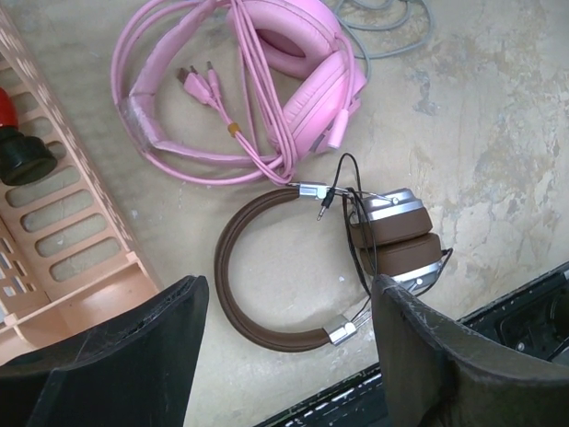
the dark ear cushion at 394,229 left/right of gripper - right
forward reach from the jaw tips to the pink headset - 25 cm
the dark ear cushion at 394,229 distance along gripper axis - 15 cm
